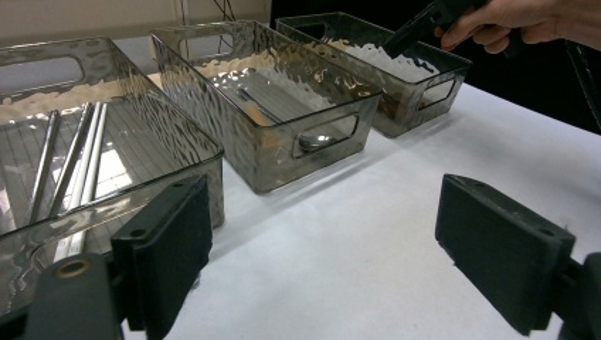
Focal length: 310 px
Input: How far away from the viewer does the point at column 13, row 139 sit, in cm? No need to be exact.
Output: 31
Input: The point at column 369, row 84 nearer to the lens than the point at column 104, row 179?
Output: No
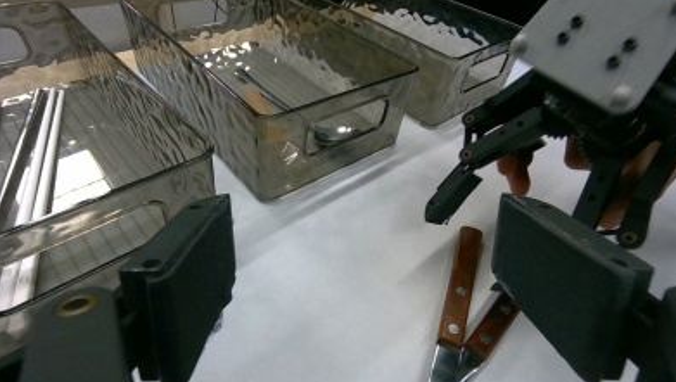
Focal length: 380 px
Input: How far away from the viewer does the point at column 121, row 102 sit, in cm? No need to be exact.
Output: 30
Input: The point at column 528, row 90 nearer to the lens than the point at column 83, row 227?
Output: No
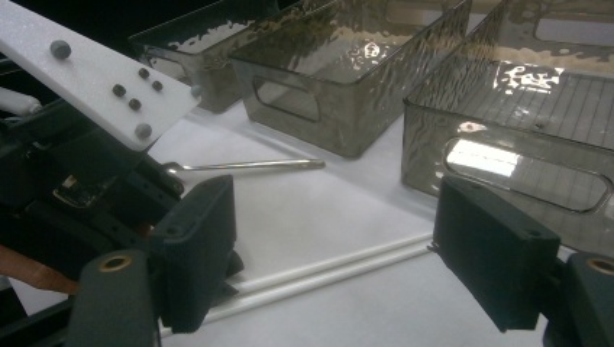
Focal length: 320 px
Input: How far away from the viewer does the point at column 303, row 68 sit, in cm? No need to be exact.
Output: 41
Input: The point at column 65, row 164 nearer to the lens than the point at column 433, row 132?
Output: Yes
